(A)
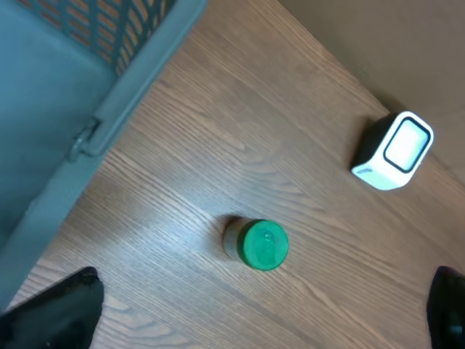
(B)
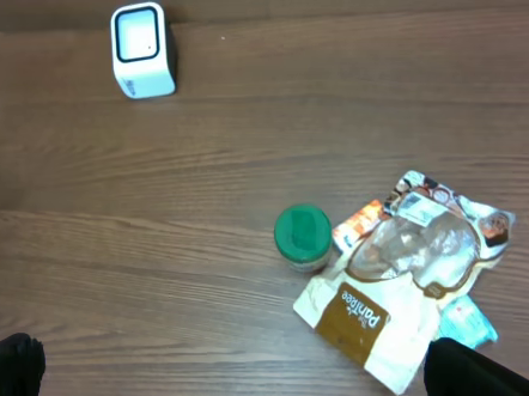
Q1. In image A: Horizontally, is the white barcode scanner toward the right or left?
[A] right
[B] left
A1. A

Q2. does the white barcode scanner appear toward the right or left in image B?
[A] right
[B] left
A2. B

